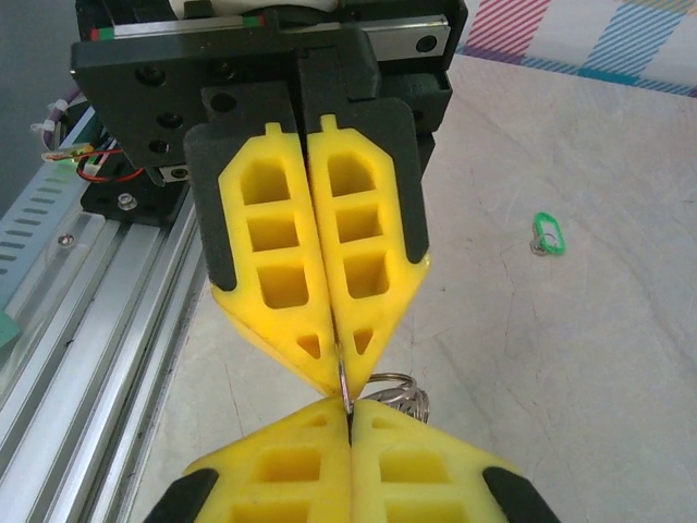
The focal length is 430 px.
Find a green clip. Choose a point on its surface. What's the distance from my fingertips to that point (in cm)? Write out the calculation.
Where the fingertips would meet: pixel (350, 424), depth ≈ 9.3 cm
Green clip: pixel (548, 242), depth ≈ 36.8 cm
Ahead = object depth - fingertip depth = 36.8 - 9.3 = 27.5 cm
Right of the fingertips ≈ 17.5 cm
Down from the fingertips ≈ -5.3 cm
Total distance = sqrt(ahead^2 + right^2 + down^2) = sqrt(27.5^2 + 17.5^2 + (-5.3)^2) = 33.0 cm
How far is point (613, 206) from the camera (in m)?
0.413
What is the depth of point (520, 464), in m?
0.257
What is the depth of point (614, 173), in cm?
44.5
